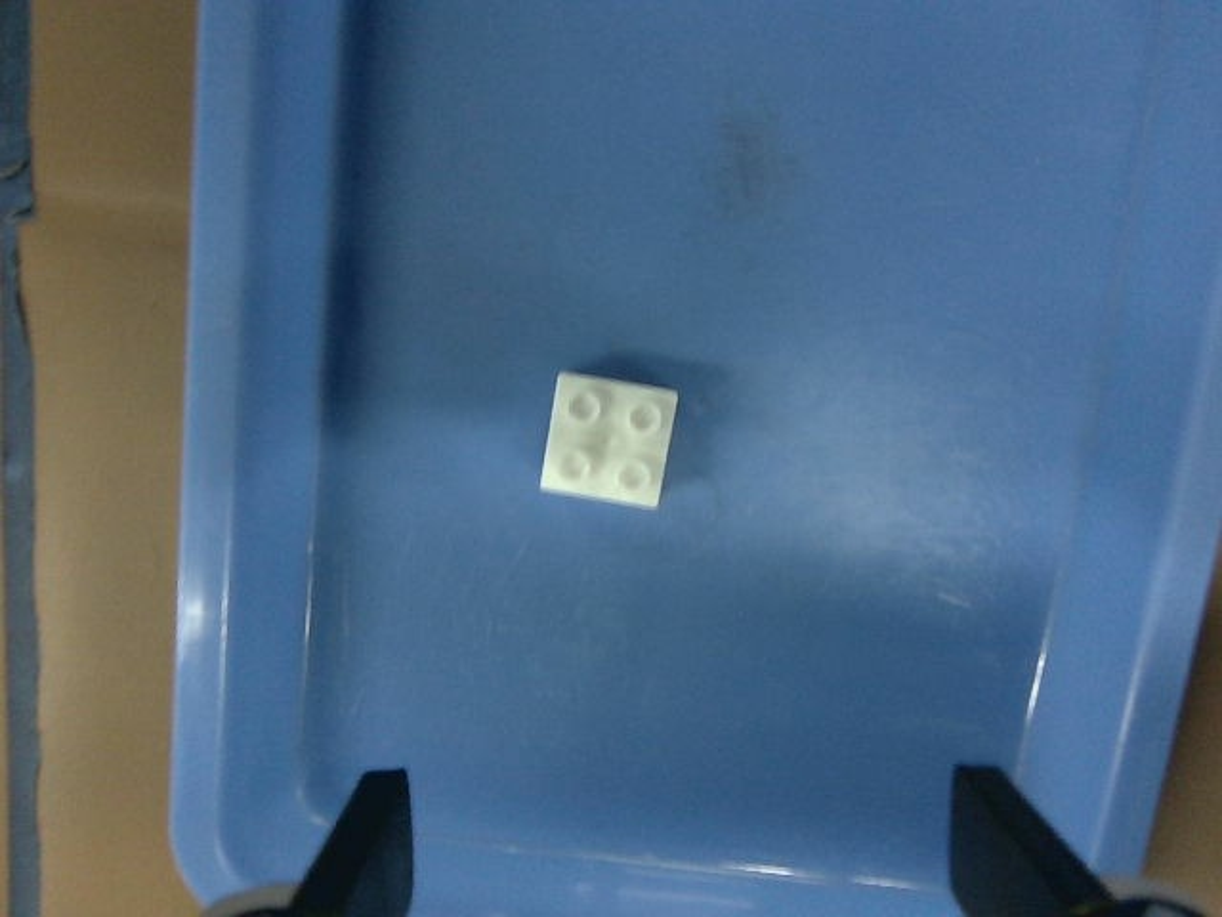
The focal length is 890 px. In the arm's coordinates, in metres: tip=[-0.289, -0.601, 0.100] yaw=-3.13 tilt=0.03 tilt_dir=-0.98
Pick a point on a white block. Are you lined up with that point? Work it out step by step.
White block: at (608, 434)
Going straight down, the gripper lands at: (665, 620)
Error right in the picture ≈ -0.015 m
Error up in the picture ≈ 0.058 m
Picture right, in the arm's axes = (cos(yaw), sin(yaw)) = (cos(-3.13), sin(-3.13)) = (-1.000, -0.012)
Picture up, in the arm's axes = (-sin(yaw), cos(yaw)) = (0.012, -1.000)
Move = error right · picture right + error up · picture up = -0.015 · (-1.000, -0.012) + 0.058 · (0.012, -1.000) = (0.016, -0.058) m
Target = tip + move = (-0.289, -0.601) + (0.016, -0.058) = (-0.273, -0.659) m
Distance to move = √(0.016² + (-0.058)²) = 0.060 m
Lined up (within 0.02 m)? 0.060 ≥ 0.02, so no
